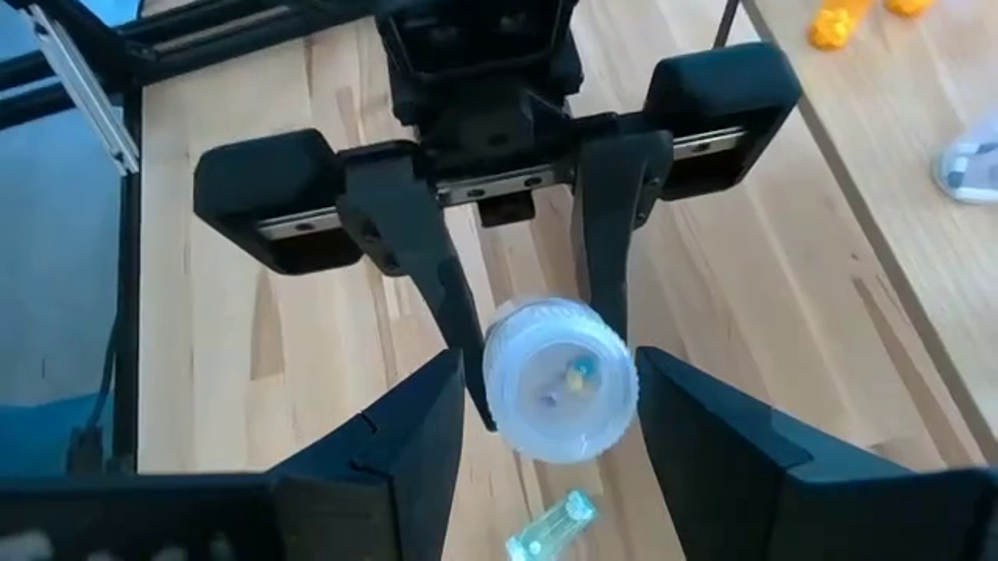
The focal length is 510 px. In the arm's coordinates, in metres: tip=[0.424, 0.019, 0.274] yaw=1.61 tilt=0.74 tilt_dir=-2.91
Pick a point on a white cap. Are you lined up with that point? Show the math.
White cap: at (560, 382)
Spot straight below the gripper: (557, 366)
Gap right in the image ≈ 0.000 m
Gap up in the image ≈ -0.003 m
Image right, in the arm's axes = (cos(yaw), sin(yaw)) = (cos(1.61), sin(1.61)) = (-0.039, 0.999)
Image up, in the arm's axes = (-sin(yaw), cos(yaw)) = (-0.999, -0.039)
Move = gap right × image right + gap up × image up = 0.000 × (-0.039, 0.999) + (-0.003) × (-0.999, -0.039) = (0.003, 0.000) m
Goal = tip + move = (0.424, 0.019) + (0.003, 0.000) = (0.427, 0.019) m
Length of the move = √(0.003² + 0.000²) = 0.003 m
Lined up (within 0.02 m)? 0.003 < 0.02, so yes
